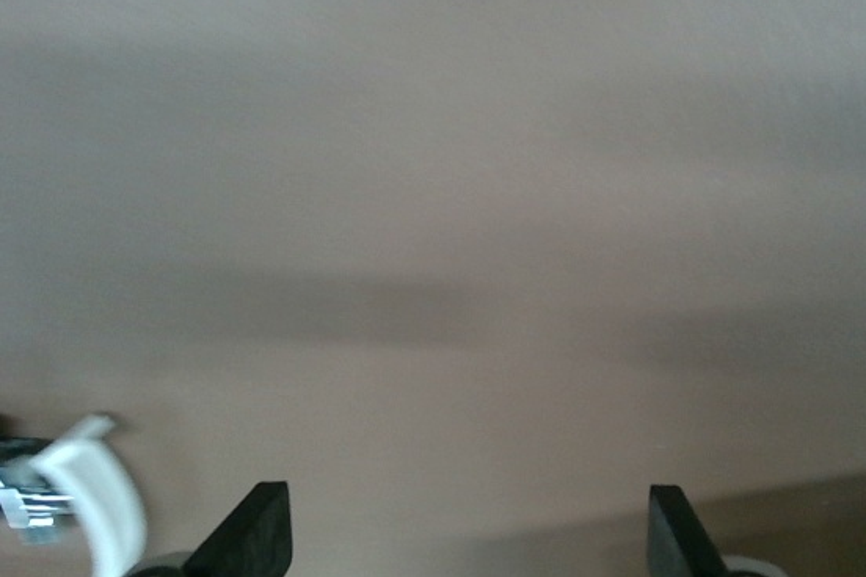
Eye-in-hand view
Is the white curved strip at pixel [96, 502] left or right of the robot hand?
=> Left.
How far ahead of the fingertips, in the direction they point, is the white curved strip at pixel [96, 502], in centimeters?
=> 14.0 centimeters.
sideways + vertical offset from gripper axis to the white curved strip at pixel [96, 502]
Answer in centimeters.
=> Left 20.0 centimeters, then down 6.0 centimeters.
